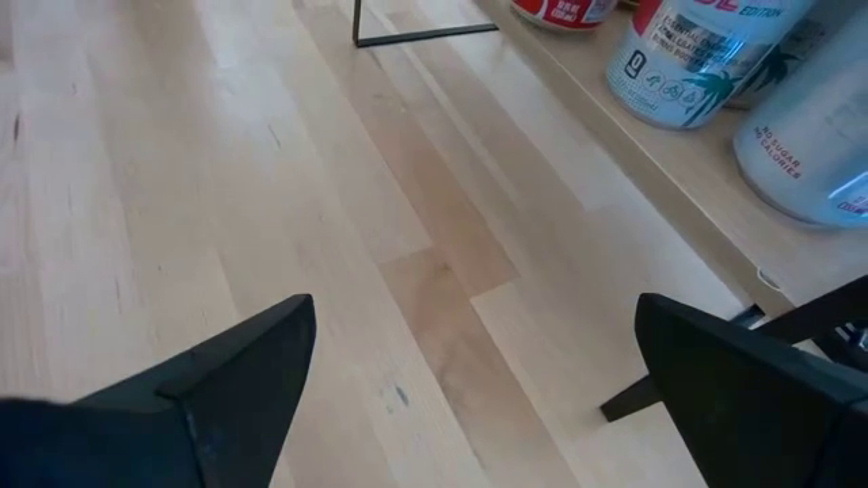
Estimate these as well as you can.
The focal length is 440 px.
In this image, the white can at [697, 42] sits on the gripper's right.
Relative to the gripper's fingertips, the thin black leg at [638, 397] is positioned 10.7 cm to the right, 11.6 cm down and 10.7 cm forward.
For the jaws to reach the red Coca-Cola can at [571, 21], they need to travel 6.3 cm to the right, 8.4 cm up and 16.1 cm forward.
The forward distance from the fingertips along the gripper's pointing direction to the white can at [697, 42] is 9.5 cm.
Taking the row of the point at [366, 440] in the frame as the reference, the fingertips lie above it.
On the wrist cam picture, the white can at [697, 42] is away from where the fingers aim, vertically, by 6.9 cm up.
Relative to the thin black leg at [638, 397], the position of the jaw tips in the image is higher.
